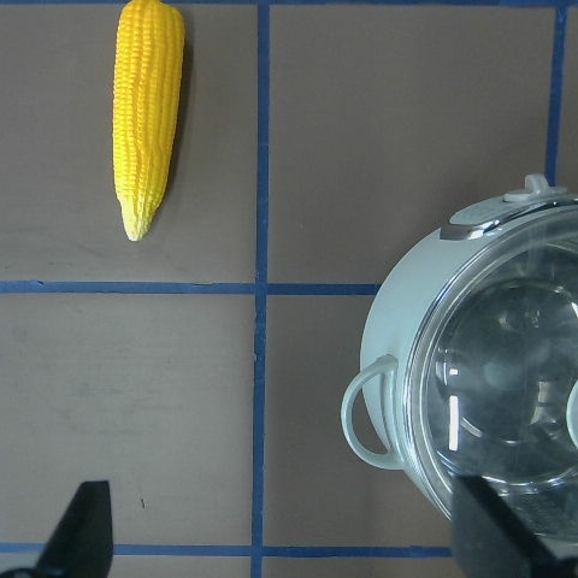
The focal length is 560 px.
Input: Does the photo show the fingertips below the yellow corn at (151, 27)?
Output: Yes.
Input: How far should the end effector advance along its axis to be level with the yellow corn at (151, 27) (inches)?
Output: 11 inches from the fingertips.
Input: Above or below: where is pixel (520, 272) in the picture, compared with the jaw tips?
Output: In the picture, pixel (520, 272) is above the jaw tips.
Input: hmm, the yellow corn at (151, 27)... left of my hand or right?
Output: Left, no doubt.
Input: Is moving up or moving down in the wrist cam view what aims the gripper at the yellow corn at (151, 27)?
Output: In the picture, up.
